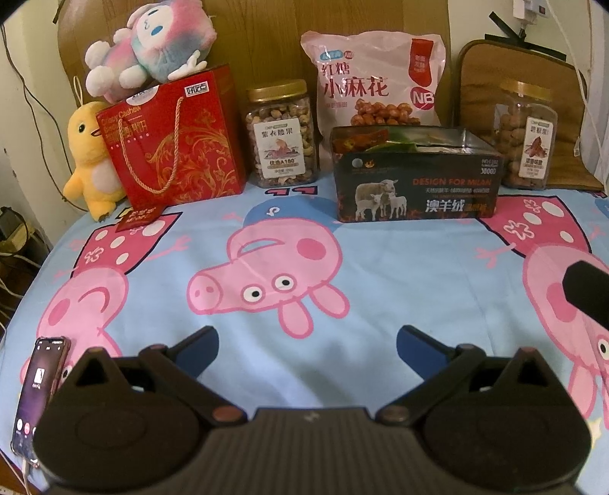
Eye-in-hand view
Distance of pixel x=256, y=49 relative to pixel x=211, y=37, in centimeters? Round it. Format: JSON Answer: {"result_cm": 10}
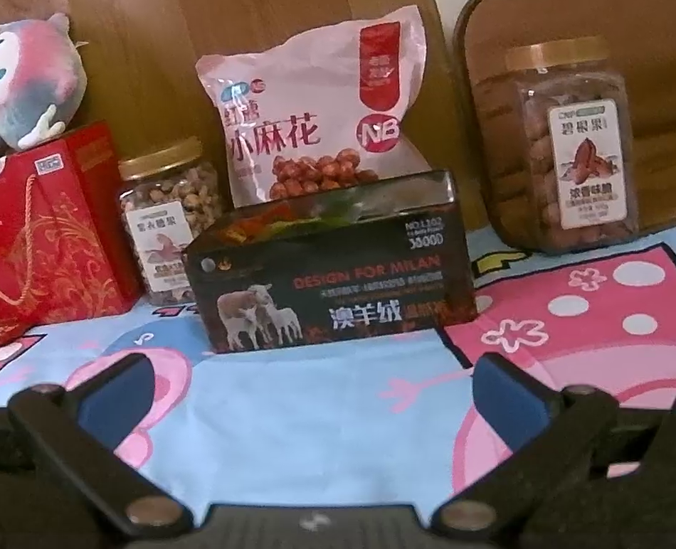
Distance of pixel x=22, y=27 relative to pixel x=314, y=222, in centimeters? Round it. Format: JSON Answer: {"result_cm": 41}
